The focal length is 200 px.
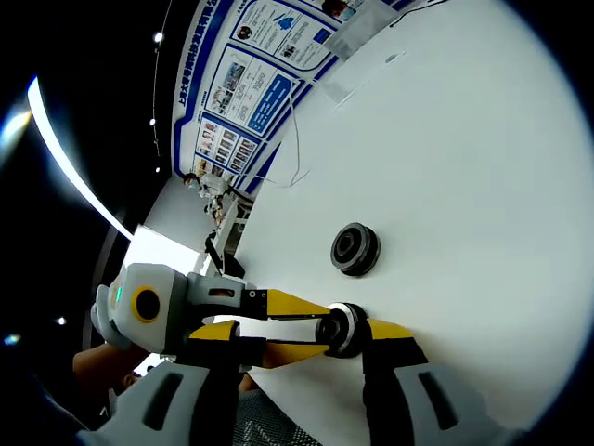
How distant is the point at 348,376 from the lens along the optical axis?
0.371 feet

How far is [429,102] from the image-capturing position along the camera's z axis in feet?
0.495

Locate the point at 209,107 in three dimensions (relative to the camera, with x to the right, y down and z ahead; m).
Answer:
(-1.313, -1.762, 2.190)

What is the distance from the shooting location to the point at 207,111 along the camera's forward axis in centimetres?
225.1

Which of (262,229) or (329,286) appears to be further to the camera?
(262,229)

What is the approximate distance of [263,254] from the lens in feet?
1.342

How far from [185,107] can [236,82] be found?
1.027 metres

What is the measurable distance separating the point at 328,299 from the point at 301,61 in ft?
7.531

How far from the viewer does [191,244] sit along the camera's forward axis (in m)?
3.674

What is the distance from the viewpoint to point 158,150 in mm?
2864

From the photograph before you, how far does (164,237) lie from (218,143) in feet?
7.433

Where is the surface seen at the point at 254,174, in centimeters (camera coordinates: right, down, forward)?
(-83.5, -101.5, 339.2)

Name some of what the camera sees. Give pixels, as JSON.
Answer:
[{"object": "black rubber ring", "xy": [342, 327]}]

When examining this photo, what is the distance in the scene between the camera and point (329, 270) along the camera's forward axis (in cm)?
19.7

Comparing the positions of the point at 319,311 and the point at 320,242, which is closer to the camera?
the point at 319,311

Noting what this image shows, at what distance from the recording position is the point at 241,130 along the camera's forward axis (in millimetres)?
2557

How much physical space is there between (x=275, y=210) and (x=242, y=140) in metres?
2.761
